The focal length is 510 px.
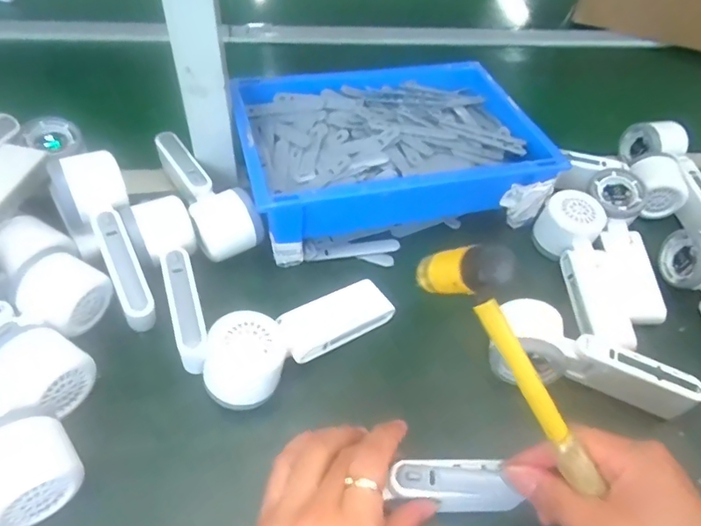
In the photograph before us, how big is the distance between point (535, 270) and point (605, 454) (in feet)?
0.85

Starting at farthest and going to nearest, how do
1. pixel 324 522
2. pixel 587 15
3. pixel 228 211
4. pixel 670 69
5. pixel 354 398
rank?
pixel 587 15 > pixel 670 69 > pixel 228 211 > pixel 354 398 > pixel 324 522

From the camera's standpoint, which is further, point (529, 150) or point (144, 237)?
point (529, 150)

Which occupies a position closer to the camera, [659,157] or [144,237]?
[144,237]

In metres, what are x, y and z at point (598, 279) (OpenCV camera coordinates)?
(0.235, 0.015, 0.479)

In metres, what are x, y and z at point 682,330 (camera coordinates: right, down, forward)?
(0.321, 0.065, 0.488)

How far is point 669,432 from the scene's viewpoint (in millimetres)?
421

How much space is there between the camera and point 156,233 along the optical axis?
443 mm

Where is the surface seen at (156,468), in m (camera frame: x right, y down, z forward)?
(-0.145, 0.153, 0.378)

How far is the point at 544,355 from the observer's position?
1.299 ft

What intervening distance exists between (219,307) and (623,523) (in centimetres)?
34.4

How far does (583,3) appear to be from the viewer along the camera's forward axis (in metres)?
1.38

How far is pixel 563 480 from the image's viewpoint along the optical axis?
1.003 ft

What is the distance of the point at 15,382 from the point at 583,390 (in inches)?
17.33

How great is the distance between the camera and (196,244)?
45.7 cm

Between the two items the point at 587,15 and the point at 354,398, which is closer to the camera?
the point at 354,398

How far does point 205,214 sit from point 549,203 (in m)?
0.34

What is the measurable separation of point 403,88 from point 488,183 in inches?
6.26

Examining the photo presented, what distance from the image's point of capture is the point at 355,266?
1.658 ft

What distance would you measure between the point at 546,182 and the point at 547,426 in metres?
0.28

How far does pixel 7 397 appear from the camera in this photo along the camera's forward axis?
346 millimetres

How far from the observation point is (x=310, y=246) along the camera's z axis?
0.49 meters

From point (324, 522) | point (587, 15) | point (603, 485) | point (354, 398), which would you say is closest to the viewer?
point (324, 522)
